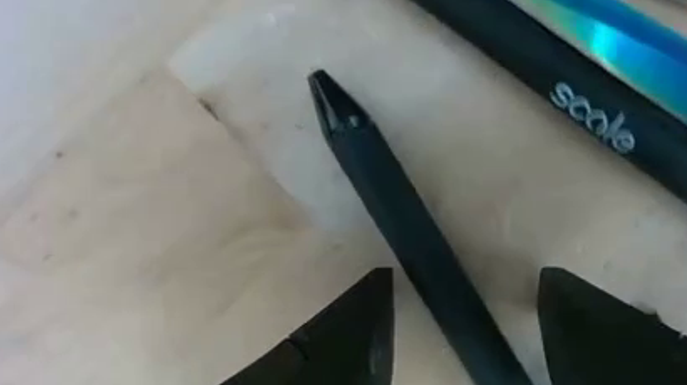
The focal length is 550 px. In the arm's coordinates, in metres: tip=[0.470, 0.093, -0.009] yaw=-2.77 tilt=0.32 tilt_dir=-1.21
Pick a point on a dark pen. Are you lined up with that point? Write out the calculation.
Dark pen: at (394, 216)
Spot straight below the gripper: (479, 300)
Error right in the picture ≈ -0.017 m
Error up in the picture ≈ 0.018 m
Picture right, in the arm's axes = (cos(yaw), sin(yaw)) = (cos(-2.77), sin(-2.77)) = (-0.932, -0.363)
Picture up, in the arm's axes = (-sin(yaw), cos(yaw)) = (0.363, -0.932)
Move = error right · picture right + error up · picture up = -0.017 · (-0.932, -0.363) + 0.018 · (0.363, -0.932) = (0.022, -0.011) m
Target = tip + move = (0.470, 0.093) + (0.022, -0.011) = (0.492, 0.082) m
Distance to move = √(0.022² + (-0.011)²) = 0.025 m
Lined up (within 0.02 m)? 0.025 ≥ 0.02, so no
